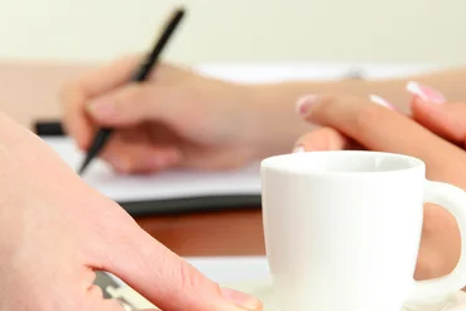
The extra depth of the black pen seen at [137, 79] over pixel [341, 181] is 0.558 metres.
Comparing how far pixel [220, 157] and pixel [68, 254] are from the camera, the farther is pixel [220, 157].
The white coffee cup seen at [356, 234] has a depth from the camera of 0.549 metres.
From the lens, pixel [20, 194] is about 0.495 metres away.
